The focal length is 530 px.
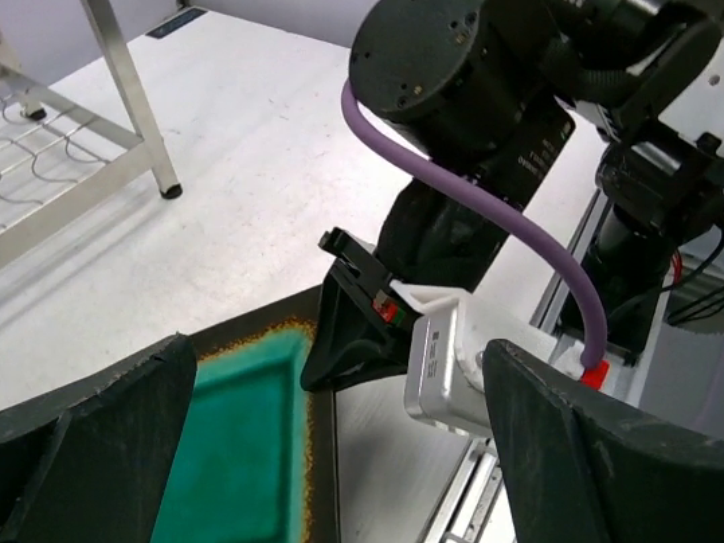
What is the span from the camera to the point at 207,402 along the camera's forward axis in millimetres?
362

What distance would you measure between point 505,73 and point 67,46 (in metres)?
0.775

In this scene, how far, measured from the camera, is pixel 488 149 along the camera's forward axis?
0.227 m

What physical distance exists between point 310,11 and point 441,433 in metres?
0.680

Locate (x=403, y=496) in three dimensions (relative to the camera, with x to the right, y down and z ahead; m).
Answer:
(0.029, 0.156, 0.360)

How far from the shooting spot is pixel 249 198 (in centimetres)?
56.4

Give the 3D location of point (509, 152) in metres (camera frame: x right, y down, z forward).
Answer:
(0.067, -0.053, 0.240)

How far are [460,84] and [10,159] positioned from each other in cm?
62.0

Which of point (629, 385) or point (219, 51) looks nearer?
point (629, 385)

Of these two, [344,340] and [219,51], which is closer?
[344,340]

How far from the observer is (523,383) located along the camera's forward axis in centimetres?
11.2

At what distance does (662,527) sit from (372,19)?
0.201 meters

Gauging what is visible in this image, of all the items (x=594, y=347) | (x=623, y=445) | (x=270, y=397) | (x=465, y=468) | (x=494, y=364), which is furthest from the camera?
(x=465, y=468)

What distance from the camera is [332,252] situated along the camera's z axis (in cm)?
29.8

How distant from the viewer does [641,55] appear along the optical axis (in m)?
0.224

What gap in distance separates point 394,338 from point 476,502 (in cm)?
18.8

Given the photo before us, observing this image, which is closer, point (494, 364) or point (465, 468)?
point (494, 364)

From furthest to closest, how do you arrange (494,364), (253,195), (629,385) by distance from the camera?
(253,195)
(629,385)
(494,364)

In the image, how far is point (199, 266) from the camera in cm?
50.2

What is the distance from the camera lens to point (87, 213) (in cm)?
55.4

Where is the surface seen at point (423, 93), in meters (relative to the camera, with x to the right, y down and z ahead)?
(0.022, -0.063, 0.190)

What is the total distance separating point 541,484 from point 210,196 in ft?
1.708

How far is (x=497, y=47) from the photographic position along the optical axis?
0.658 ft
